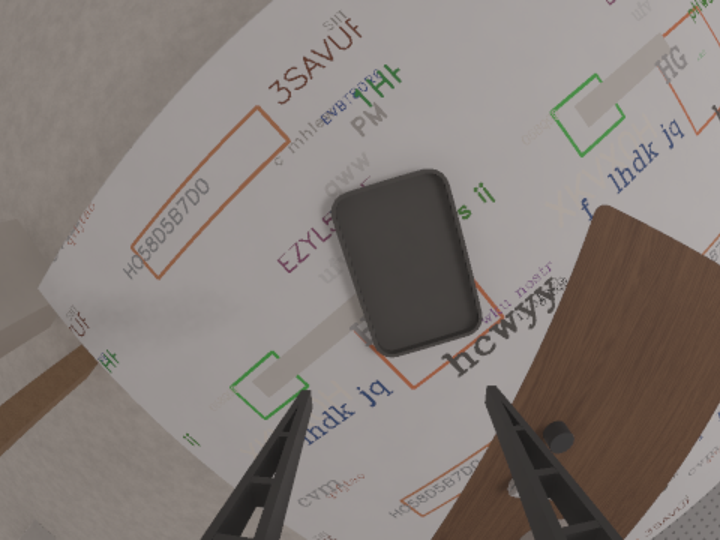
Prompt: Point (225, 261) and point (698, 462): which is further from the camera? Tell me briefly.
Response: Point (698, 462) lies farther out.

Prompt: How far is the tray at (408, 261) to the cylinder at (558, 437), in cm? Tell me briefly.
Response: Around 23.0 centimeters.

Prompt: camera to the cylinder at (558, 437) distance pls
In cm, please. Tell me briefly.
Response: Depth: 34.4 centimeters.

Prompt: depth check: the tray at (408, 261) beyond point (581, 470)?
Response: No

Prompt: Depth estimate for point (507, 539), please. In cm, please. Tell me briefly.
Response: Roughly 41.3 centimeters from the viewpoint.

